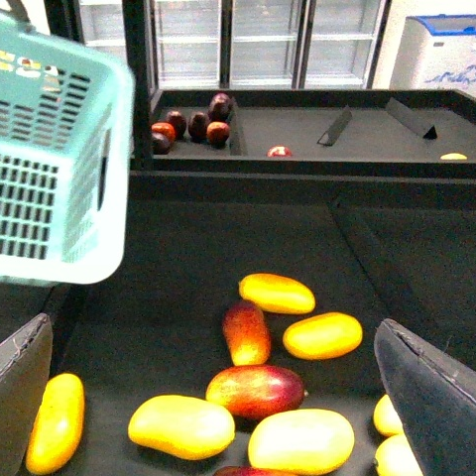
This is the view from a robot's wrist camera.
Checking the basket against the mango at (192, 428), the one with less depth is the mango.
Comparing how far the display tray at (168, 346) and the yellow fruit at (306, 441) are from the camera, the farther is the display tray.
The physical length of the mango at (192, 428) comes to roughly 0.116m.
